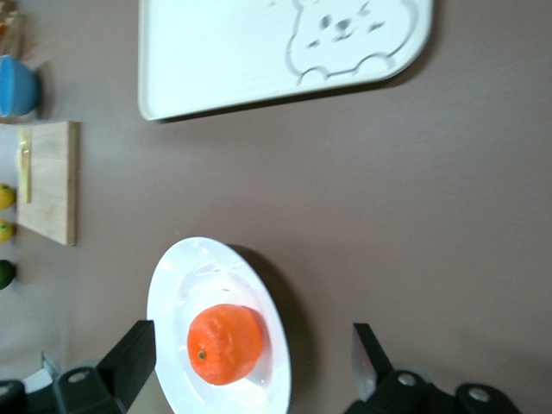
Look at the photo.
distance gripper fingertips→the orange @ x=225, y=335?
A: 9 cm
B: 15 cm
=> B
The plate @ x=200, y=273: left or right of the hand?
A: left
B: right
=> A
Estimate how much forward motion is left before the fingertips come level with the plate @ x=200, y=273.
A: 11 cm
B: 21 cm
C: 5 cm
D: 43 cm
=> B
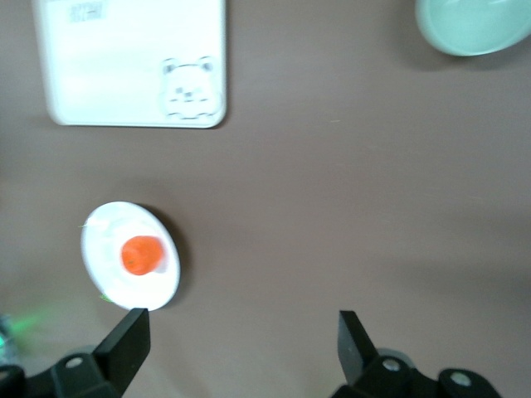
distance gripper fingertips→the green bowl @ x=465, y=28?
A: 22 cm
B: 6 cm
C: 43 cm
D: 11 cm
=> C
